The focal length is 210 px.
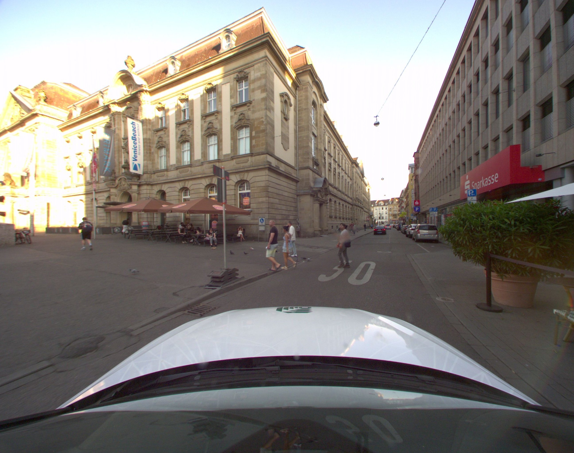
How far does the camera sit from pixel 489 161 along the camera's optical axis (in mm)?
13438

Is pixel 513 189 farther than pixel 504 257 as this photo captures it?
Yes

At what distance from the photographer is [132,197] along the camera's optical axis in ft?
80.2

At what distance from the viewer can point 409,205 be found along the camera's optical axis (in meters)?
74.6

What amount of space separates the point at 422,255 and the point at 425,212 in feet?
153

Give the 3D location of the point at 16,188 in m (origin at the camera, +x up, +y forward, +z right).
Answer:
(5.72, 33.61, -42.93)

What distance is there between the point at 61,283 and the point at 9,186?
46.6 m

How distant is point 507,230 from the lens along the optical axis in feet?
11.9

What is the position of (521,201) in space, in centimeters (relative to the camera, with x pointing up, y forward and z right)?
(38, 352, 378)

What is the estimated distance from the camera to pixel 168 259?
9.42 m

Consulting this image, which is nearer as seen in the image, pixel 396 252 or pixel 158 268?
pixel 158 268

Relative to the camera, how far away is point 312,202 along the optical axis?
2412 cm

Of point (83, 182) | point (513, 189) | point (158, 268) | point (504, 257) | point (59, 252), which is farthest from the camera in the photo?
point (83, 182)

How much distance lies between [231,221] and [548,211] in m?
19.0

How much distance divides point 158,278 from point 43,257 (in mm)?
7771

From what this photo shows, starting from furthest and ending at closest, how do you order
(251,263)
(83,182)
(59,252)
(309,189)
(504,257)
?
(83,182) > (309,189) > (59,252) > (251,263) > (504,257)

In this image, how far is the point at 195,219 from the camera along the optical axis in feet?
72.0

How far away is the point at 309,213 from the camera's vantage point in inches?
926

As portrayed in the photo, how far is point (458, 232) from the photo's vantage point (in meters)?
4.15

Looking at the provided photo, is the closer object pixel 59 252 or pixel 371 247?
pixel 59 252

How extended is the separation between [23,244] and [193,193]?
11786mm

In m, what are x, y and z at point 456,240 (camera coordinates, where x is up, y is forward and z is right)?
(-0.31, 4.28, 3.31)

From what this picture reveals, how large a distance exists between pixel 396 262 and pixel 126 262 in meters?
10.7
